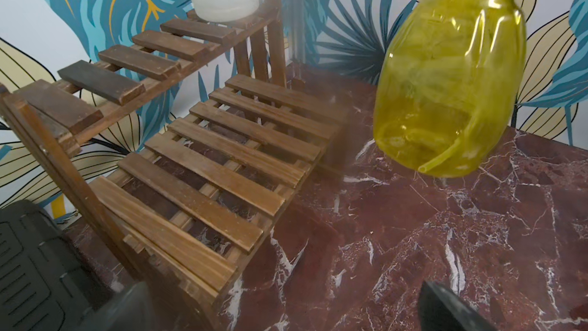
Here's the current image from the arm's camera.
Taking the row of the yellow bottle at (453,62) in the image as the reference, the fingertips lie below it.
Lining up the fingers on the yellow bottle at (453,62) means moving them 10.1 cm to the right and 4.5 cm up.
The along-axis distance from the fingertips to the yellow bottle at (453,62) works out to 10.7 cm.
